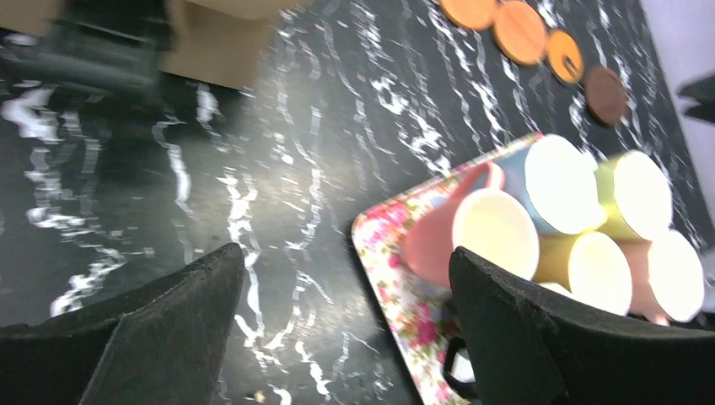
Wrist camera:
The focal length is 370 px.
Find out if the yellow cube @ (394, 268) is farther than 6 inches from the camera I can't tell, because I don't see any yellow cube.
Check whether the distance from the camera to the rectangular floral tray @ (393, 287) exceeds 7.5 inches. Yes.
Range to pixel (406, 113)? ~15.7 inches.
